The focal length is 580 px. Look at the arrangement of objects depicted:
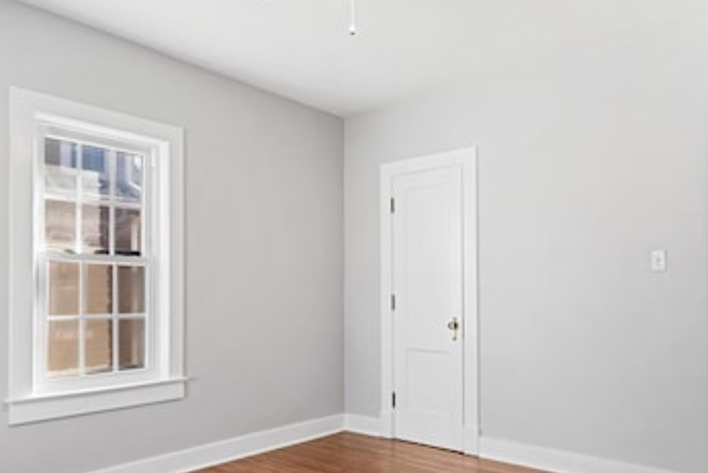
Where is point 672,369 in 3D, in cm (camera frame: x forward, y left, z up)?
(343, -190, -80)

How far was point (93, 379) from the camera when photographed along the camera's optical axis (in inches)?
140

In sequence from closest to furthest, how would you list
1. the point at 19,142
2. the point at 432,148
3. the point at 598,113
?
the point at 19,142 → the point at 598,113 → the point at 432,148

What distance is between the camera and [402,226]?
192 inches

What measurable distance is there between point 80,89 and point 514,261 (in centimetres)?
303

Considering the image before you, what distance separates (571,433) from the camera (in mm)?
3787

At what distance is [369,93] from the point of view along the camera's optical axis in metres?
4.75

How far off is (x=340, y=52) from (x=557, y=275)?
6.80 feet

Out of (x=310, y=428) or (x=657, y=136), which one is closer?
(x=657, y=136)

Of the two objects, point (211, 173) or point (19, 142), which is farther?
point (211, 173)

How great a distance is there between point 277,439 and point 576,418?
7.38ft

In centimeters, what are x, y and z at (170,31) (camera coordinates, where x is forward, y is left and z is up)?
(369, 111, 122)

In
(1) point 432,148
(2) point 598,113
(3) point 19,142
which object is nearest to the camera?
(3) point 19,142

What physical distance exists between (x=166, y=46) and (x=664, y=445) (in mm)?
3969

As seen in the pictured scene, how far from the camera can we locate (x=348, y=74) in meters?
4.36

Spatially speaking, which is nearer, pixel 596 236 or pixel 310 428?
pixel 596 236

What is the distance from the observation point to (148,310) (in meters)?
3.92

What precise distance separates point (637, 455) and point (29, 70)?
166 inches

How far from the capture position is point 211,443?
4.08 metres

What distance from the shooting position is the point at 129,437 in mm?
3615

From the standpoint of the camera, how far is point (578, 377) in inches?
149

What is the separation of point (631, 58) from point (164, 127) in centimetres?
303

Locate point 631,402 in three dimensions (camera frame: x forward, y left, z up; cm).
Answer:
(356, -173, -104)
